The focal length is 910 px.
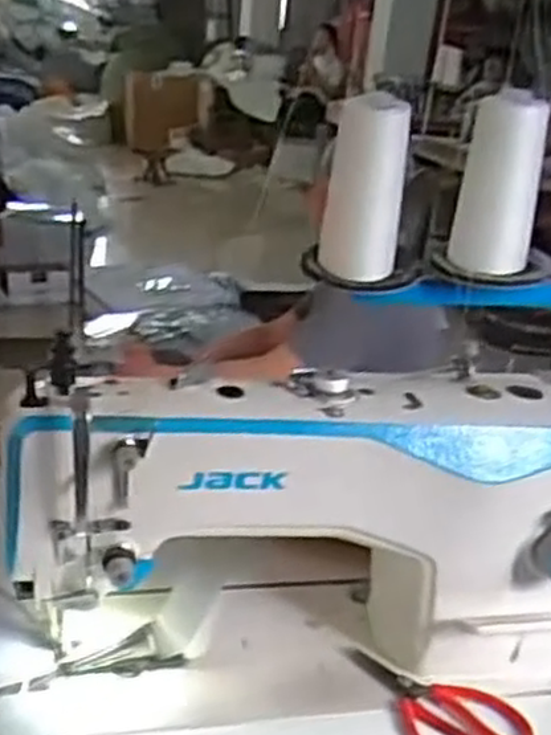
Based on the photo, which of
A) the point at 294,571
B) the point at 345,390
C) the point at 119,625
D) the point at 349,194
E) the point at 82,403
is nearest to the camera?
the point at 82,403

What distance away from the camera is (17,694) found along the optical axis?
2.061 feet

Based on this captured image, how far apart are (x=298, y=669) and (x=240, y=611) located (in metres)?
0.081

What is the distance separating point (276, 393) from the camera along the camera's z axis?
64.8cm

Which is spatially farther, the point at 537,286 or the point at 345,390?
the point at 537,286

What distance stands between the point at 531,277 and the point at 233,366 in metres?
1.088

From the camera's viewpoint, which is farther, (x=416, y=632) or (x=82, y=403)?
(x=416, y=632)

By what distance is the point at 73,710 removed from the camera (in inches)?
24.91

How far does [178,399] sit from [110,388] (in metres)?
0.047

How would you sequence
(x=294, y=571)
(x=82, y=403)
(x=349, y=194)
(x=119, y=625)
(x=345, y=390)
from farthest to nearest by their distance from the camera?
(x=349, y=194)
(x=294, y=571)
(x=119, y=625)
(x=345, y=390)
(x=82, y=403)

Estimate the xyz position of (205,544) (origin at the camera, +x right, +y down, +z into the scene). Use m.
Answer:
(-0.061, 0.156, 0.789)

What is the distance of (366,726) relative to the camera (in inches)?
25.99

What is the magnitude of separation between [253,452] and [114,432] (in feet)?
0.315

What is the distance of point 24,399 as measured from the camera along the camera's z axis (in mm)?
595

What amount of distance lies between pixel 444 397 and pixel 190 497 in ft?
0.665

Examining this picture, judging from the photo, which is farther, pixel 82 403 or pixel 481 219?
pixel 481 219

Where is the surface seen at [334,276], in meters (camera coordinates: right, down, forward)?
(0.058, -0.088, 0.935)

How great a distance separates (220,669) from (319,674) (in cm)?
8.0

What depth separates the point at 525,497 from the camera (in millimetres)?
675

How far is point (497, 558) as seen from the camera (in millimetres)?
687

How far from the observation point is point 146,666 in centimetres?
69.7

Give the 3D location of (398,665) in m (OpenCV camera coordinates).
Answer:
(0.103, 0.248, 0.739)

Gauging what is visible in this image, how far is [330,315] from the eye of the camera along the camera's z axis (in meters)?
2.064
